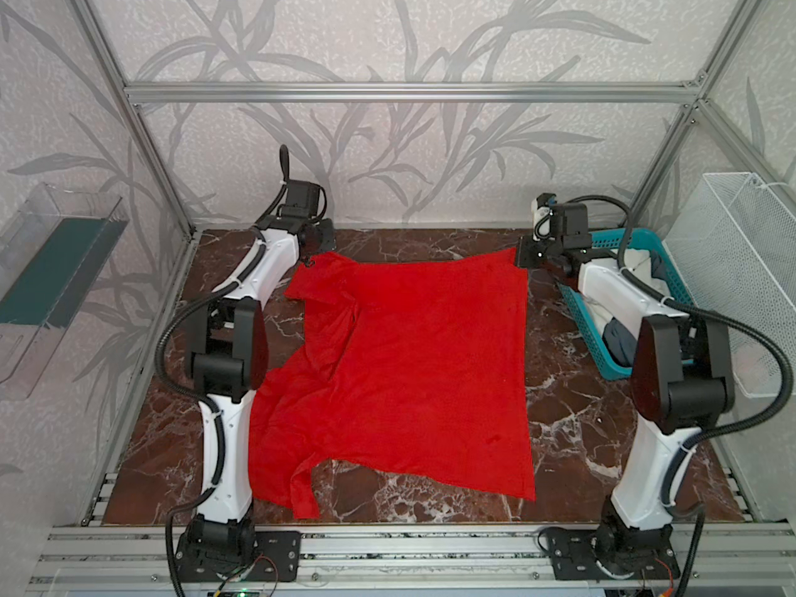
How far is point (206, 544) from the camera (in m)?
0.652
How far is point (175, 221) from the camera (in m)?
1.229
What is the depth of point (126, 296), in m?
1.021
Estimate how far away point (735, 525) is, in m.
0.785
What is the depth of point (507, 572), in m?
0.742
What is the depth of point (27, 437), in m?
0.736
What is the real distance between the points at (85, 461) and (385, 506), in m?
0.578
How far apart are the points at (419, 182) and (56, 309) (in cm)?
82.0
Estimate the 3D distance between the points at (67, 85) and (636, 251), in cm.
120.2
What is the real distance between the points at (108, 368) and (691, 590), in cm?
110.3
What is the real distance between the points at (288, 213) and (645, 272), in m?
0.776
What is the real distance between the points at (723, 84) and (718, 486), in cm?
77.7
